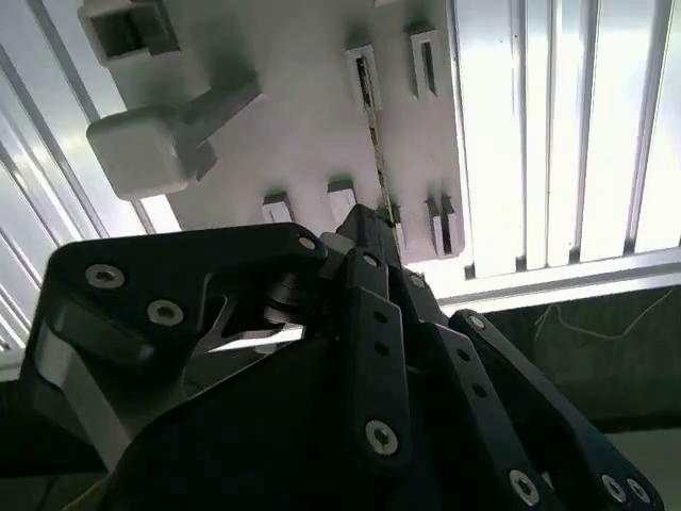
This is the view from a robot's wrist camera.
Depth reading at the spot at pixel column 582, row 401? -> 157.8 centimetres
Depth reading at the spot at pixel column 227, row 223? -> 31.4 centimetres
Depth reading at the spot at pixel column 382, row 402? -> 7.1 centimetres
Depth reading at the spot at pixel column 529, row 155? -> 28.6 centimetres
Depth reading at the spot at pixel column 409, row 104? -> 26.5 centimetres
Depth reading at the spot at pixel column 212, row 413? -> 6.4 centimetres
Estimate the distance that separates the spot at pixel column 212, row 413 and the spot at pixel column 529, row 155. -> 28.2 centimetres
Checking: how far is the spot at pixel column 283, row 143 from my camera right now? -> 28.0 centimetres
